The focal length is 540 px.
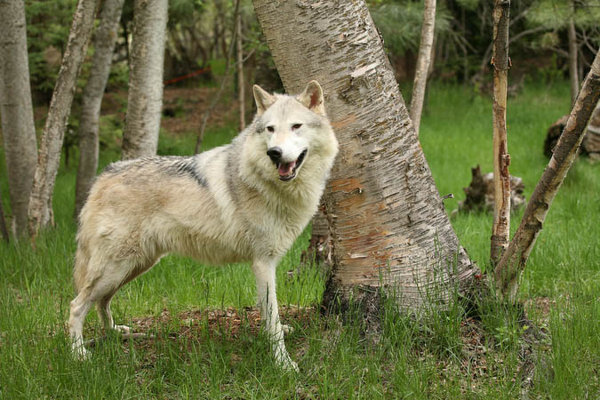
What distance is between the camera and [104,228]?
4062 mm

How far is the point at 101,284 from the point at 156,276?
163 cm

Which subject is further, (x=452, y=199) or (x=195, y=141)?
(x=195, y=141)

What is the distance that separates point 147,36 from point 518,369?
576cm

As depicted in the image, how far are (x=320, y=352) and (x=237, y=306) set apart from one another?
1.27 metres

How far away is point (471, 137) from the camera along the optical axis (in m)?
13.2

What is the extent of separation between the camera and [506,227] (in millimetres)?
3996

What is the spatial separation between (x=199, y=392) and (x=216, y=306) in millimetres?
1498

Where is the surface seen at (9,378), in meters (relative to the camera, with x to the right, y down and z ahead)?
(-1.77, 1.08, 3.30)

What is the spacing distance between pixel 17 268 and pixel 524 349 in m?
5.18

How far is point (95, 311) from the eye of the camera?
4820mm

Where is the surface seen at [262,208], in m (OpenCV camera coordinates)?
(-0.26, 0.06, 3.79)

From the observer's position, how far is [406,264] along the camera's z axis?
12.1 ft

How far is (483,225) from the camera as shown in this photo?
7238 mm

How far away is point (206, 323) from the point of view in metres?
3.75

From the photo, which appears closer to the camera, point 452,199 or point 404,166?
point 404,166

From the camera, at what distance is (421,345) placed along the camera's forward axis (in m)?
3.62

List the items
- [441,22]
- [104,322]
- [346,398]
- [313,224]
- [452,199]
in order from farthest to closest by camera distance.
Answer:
[441,22]
[452,199]
[313,224]
[104,322]
[346,398]

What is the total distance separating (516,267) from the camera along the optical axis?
3.70m

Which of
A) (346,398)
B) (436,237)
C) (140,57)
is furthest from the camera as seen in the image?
(140,57)

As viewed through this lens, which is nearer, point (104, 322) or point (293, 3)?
point (293, 3)

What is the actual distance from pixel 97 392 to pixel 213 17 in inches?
946

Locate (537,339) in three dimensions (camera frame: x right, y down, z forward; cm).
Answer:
(159, 93, 364)
